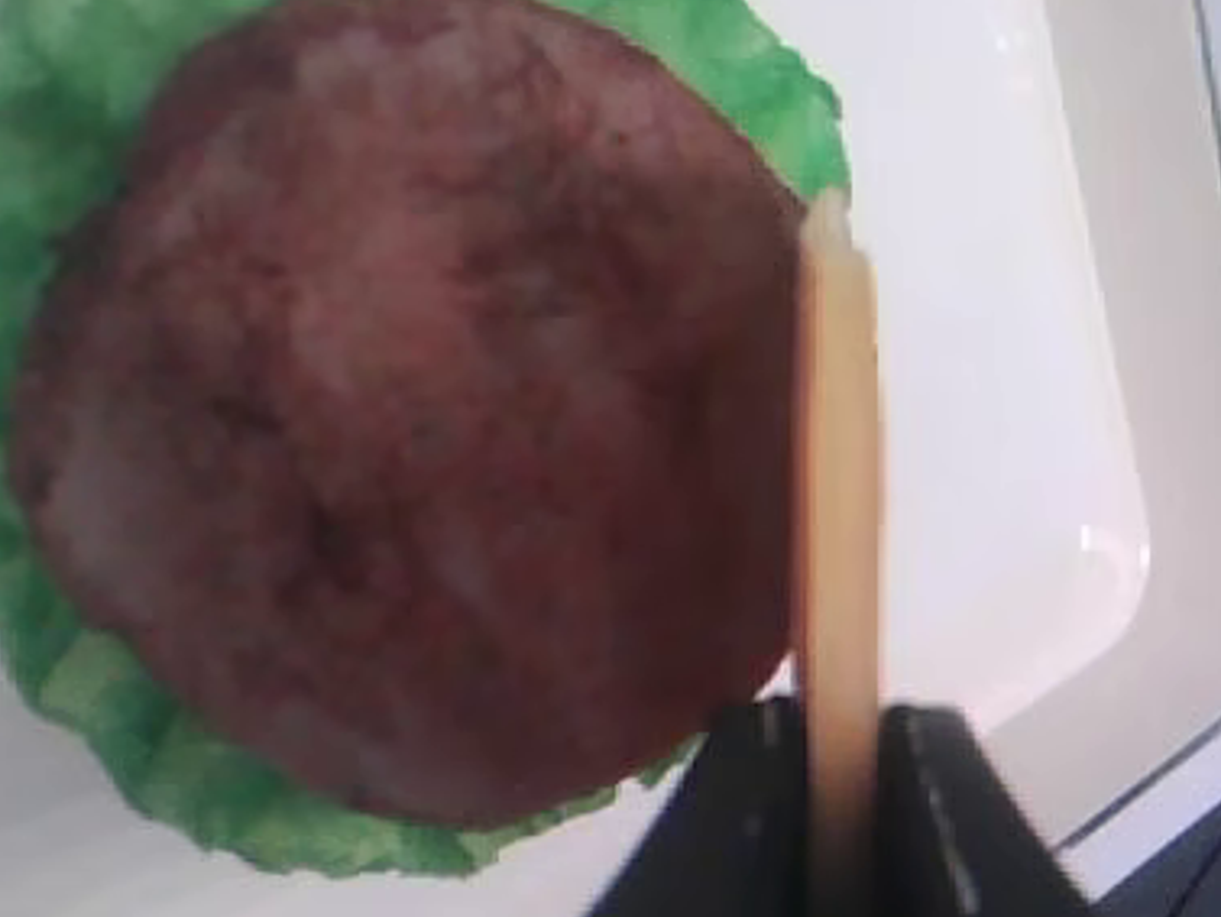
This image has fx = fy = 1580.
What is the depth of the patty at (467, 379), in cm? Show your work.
Actual span ≈ 8.4 cm
Edges: (245, 746), (659, 65)
Span in pixels = √((659 − 245)² + (746 − 65)²) = 797 px
Distance = focal length × actual span / span in pixels = 1580 × 8.4 / 797 = 16.7 cm
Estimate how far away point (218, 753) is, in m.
0.17
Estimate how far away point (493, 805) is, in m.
0.17
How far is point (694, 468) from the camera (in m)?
0.18
